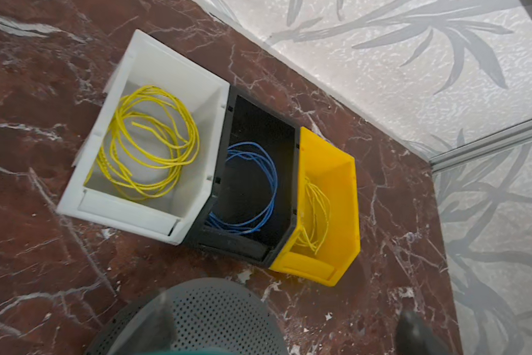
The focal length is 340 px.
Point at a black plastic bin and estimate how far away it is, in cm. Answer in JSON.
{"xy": [242, 191], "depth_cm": 48.1}
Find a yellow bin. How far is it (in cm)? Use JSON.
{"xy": [327, 165], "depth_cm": 56.1}
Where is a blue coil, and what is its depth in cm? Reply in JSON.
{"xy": [239, 151], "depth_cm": 46.9}
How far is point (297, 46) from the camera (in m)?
0.679
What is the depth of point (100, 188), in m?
0.358
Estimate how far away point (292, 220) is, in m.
0.421
